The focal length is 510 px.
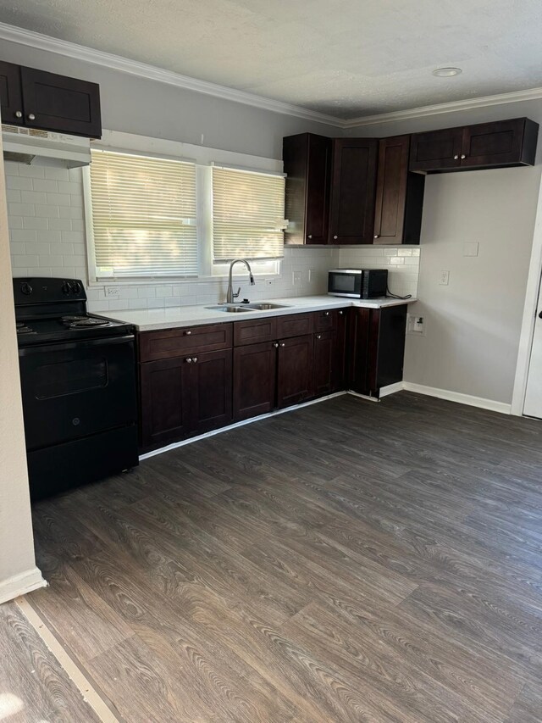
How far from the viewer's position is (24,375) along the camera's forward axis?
2.57 metres

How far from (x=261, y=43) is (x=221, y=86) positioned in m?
0.94

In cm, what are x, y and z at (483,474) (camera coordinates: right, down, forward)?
(135, 72, 323)

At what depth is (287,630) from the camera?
1.90m

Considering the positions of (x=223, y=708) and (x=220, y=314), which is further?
(x=220, y=314)

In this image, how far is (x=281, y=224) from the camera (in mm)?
4672

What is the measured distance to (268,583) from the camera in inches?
84.9

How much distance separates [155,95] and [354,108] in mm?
1851

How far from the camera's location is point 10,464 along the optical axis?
200 centimetres

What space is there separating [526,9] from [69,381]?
3036 millimetres

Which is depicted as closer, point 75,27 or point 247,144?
point 75,27

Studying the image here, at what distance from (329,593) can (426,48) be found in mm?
3127

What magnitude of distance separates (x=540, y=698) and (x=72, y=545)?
196 cm

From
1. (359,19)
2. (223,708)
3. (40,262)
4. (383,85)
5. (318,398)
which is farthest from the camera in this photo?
(318,398)

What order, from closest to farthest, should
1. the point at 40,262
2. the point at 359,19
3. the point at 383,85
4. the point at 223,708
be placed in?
the point at 223,708, the point at 359,19, the point at 40,262, the point at 383,85

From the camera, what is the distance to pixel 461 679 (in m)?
1.69

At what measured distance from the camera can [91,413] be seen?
2.87 meters

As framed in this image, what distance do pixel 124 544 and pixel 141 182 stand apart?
8.20 ft

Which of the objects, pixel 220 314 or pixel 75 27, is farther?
pixel 220 314

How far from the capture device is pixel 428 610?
79.3 inches

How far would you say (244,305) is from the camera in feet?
14.0

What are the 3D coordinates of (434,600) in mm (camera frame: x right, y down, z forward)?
(668, 973, 2070)

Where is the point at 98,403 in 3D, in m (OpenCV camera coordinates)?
(-0.98, 0.24, 2.89)
